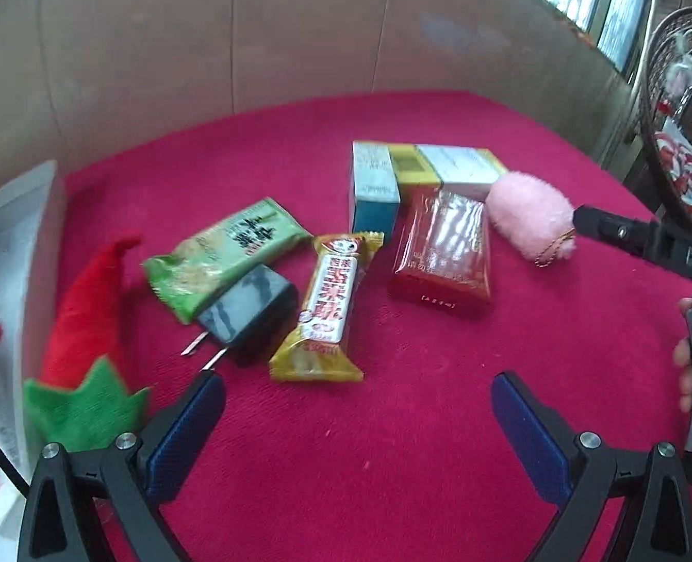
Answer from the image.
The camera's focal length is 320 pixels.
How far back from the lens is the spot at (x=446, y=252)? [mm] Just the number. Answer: 164
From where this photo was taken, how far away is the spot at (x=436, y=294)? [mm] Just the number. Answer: 156
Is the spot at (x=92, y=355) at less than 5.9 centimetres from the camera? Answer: no
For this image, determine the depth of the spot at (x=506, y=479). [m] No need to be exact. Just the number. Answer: 0.11
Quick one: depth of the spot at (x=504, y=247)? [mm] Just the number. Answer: 205
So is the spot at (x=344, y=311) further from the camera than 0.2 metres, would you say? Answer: no
